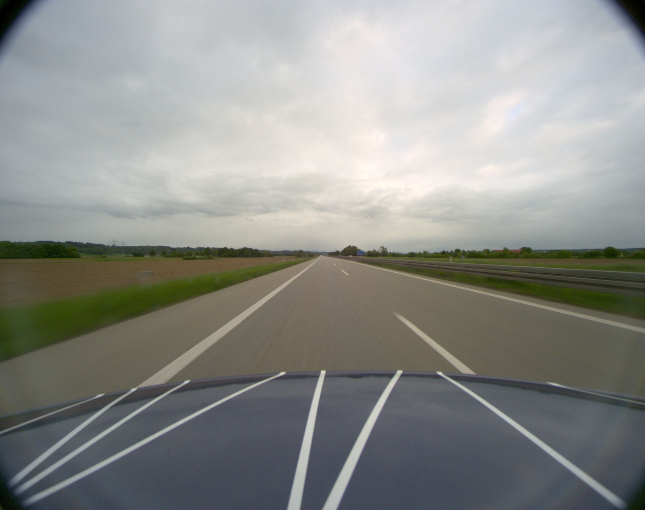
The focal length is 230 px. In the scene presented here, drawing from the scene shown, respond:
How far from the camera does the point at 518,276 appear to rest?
9563 mm

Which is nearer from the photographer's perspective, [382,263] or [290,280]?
[290,280]

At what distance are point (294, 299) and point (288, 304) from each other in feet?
2.85

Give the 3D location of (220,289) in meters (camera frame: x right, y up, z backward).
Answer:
(-5.31, -1.63, -11.62)

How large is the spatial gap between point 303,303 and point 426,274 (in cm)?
1118

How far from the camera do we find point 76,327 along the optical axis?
5.28 meters

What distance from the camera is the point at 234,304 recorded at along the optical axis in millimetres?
8126

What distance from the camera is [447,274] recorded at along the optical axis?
14442mm

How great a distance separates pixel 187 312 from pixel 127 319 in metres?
1.43

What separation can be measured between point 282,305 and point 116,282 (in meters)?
27.4

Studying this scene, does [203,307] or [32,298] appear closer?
[203,307]

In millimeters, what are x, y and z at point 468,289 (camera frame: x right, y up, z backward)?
(6223, -1362, -9720)

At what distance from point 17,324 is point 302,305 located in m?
6.74

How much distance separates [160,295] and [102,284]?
2167 cm

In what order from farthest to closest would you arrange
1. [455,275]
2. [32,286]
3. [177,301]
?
1. [32,286]
2. [455,275]
3. [177,301]

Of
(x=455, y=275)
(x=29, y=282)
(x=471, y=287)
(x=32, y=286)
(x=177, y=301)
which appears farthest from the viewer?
(x=29, y=282)

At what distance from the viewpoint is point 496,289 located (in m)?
9.00

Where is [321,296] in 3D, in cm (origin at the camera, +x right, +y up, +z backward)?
(-9, -157, -906)

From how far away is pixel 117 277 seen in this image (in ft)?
98.7

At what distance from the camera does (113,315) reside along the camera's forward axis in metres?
6.32

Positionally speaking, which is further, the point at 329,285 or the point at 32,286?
the point at 32,286

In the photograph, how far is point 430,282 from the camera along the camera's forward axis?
40.8 ft

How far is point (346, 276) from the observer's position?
17234 mm
